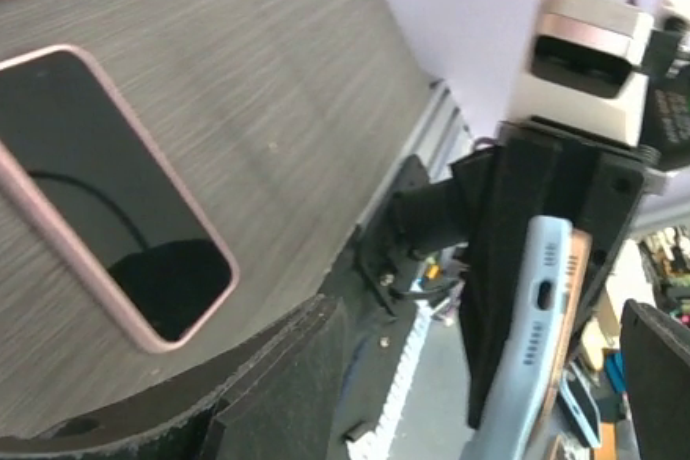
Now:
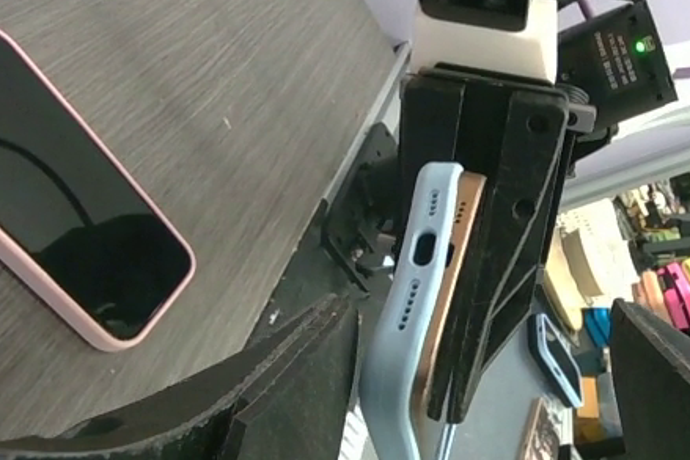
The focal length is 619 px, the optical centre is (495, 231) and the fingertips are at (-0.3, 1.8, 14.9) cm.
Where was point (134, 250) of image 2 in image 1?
[183, 259]
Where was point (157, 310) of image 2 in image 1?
[200, 316]
